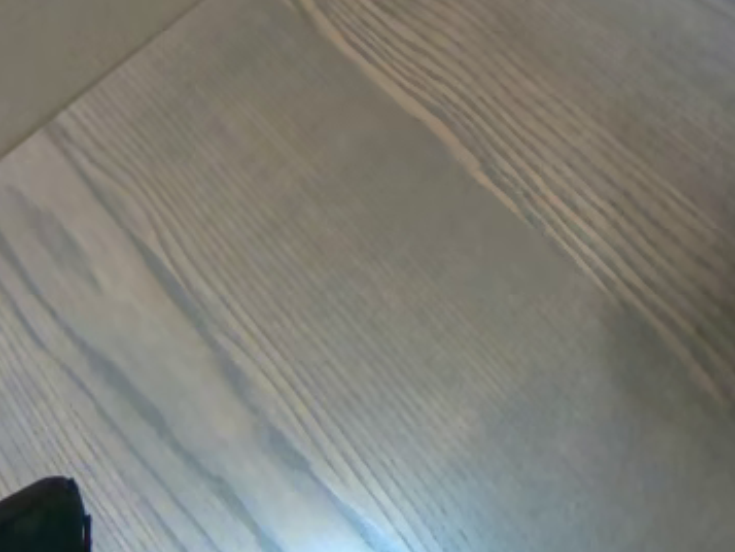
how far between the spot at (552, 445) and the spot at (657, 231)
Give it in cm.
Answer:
14.3 centimeters
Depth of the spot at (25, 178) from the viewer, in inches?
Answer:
19.8 inches
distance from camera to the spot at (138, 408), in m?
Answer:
0.428 meters
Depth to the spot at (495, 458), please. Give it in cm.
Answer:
36.6 centimeters
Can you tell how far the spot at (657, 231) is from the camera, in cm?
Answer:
38.3 centimeters
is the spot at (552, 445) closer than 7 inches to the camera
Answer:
no
